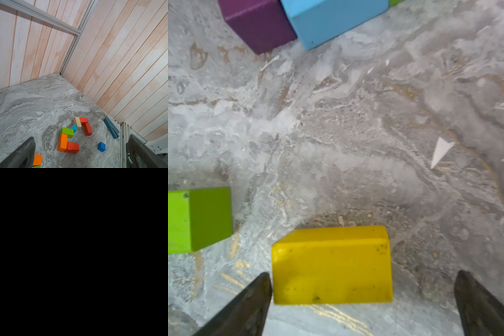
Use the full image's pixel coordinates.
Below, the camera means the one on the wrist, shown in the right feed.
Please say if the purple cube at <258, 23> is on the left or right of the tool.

left

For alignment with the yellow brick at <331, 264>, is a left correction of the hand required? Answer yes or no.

yes

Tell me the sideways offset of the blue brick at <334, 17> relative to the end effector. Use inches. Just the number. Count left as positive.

0.7

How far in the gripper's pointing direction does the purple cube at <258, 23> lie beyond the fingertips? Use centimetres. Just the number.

6.7

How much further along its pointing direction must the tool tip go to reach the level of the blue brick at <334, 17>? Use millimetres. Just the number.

73

